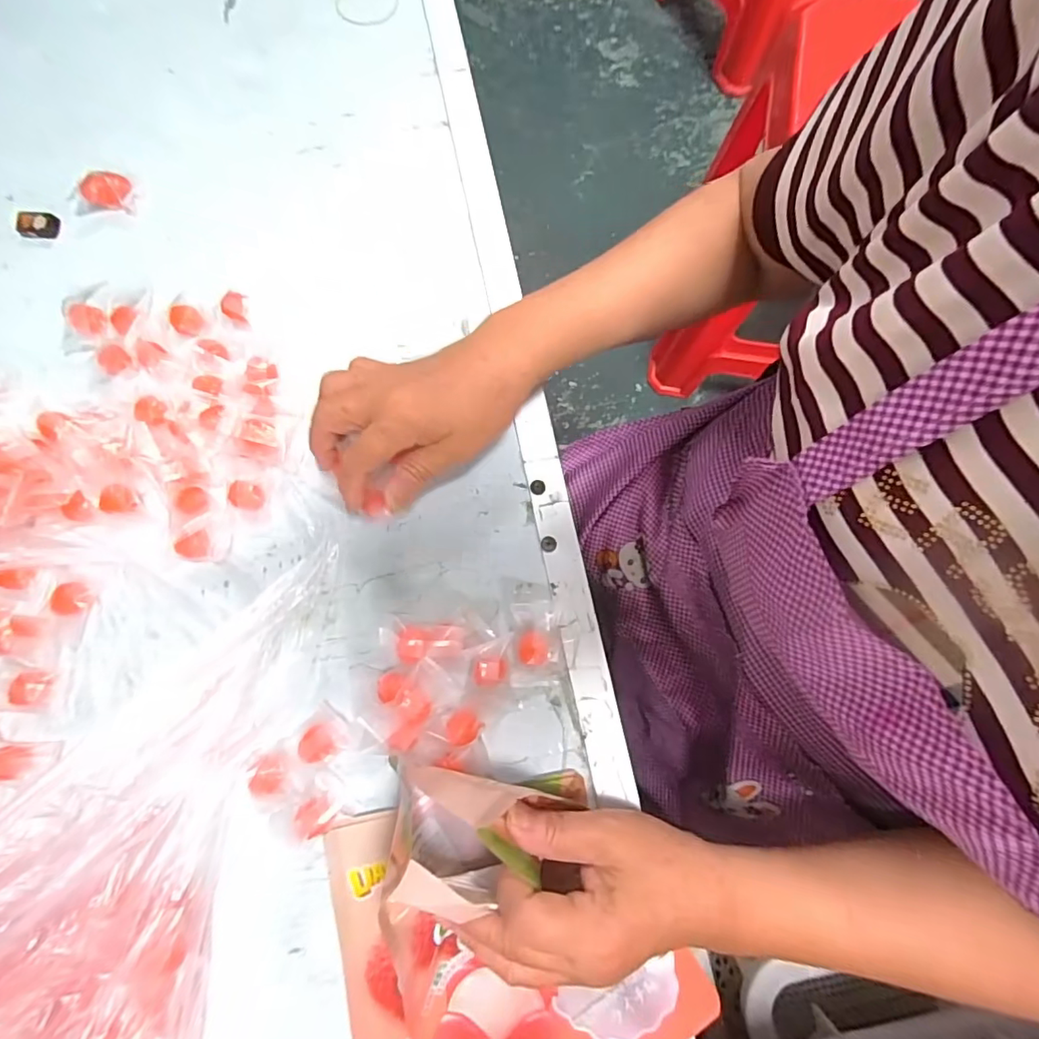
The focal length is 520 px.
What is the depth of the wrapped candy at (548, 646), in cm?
32.1
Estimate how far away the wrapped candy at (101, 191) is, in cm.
38.2
